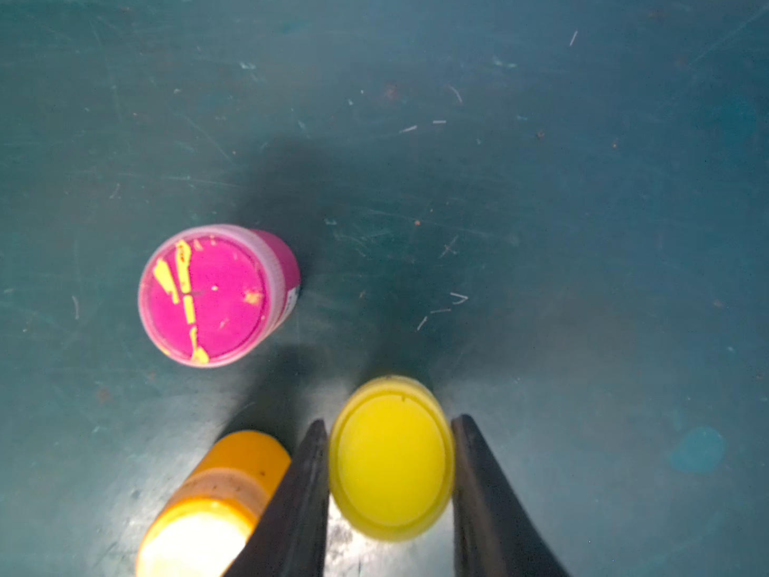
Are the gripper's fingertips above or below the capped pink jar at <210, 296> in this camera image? Below
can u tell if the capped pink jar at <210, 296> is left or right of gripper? Left
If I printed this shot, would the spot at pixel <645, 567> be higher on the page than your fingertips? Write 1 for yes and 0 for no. 0
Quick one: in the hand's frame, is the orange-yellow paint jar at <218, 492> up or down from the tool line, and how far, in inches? 0.3 inches down
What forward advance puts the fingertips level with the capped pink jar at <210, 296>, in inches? 0.4 inches
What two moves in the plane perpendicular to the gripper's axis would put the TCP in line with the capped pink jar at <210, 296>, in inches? 1.7 inches left, then 1.4 inches up
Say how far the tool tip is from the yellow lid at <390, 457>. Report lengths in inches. 0.3 inches
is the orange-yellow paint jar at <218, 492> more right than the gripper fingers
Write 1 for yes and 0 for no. 0
